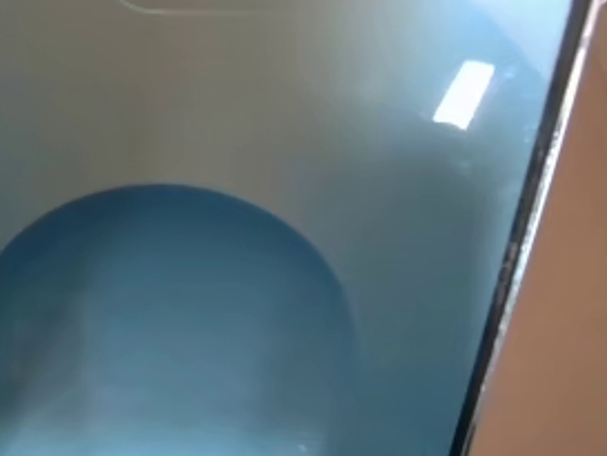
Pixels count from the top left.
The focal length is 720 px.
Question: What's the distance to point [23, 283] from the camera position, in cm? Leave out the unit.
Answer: 6.8

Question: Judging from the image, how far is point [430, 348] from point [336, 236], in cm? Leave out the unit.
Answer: 1.7

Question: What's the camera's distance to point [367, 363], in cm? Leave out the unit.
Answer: 7.8

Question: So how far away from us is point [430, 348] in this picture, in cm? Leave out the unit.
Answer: 7.8

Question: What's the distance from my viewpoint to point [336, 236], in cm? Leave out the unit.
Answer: 7.1

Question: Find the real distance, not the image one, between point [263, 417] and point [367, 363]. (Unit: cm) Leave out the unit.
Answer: 1.3

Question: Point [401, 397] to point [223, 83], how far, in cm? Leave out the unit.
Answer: 3.9

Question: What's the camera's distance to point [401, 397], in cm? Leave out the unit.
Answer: 8.0

